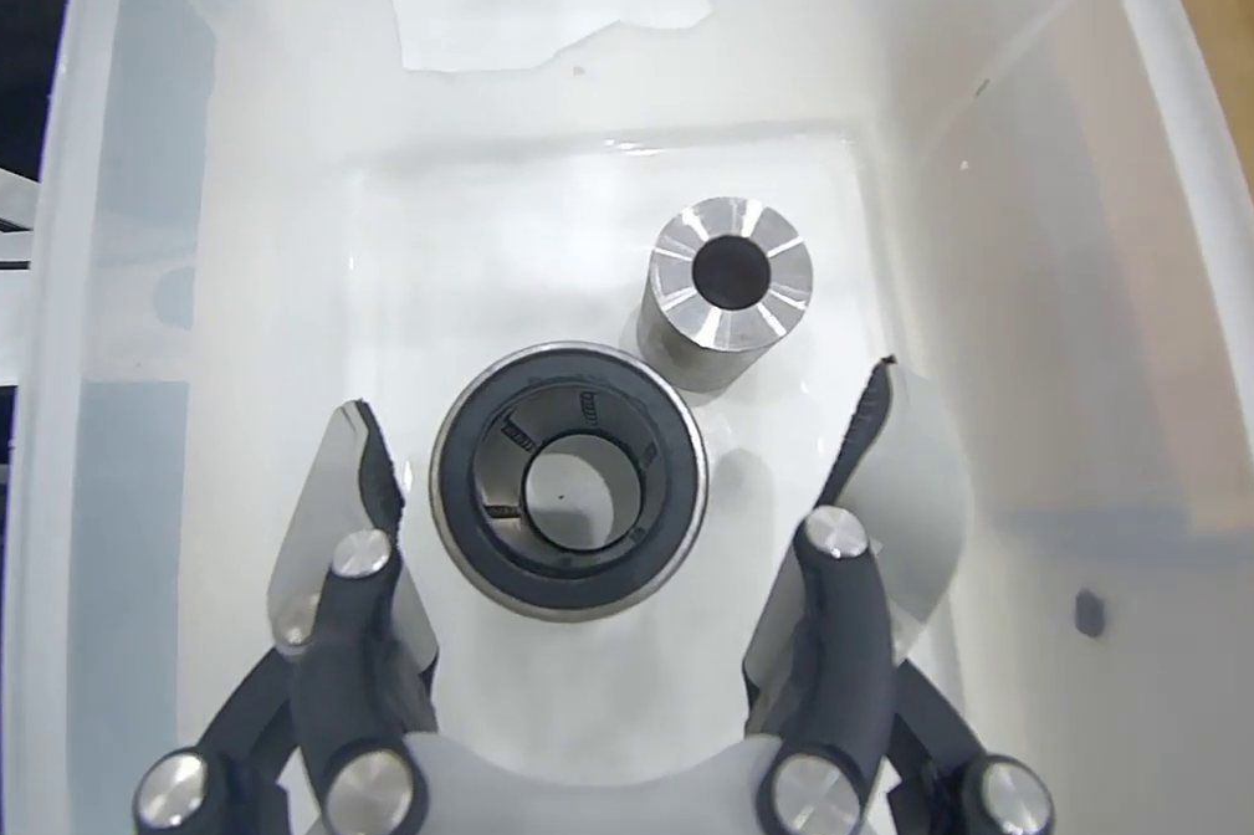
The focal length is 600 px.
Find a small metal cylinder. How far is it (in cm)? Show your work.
Location: (732, 287)
Edges: (660, 234), (771, 344)
Apparent size = √((771 − 660)² + (344 − 234)²) = 156 px
Physical size ≈ 3.6 cm
Distance = focal length × physical size / apparent size = 600 × 3.6 / 156 = 13.8 cm
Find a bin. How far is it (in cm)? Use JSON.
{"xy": [1162, 18], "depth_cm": 9.6}
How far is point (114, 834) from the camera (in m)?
0.084
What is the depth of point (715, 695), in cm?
16.6
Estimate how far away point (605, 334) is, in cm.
18.4
